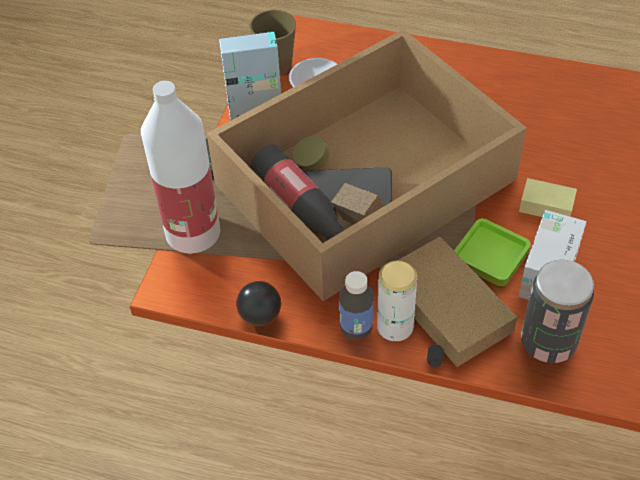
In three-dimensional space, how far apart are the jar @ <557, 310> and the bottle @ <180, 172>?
They're about 0.56 meters apart.
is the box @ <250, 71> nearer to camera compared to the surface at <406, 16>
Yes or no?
yes
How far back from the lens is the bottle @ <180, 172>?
It's about 1.43 meters away.
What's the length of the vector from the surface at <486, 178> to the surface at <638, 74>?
approx 0.43 meters
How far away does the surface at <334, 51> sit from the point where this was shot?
I'd estimate 1.87 meters.
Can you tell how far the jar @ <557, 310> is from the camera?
1.34 meters.
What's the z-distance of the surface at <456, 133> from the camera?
Roughly 1.72 meters.
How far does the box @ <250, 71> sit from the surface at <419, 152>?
0.31 meters or so.
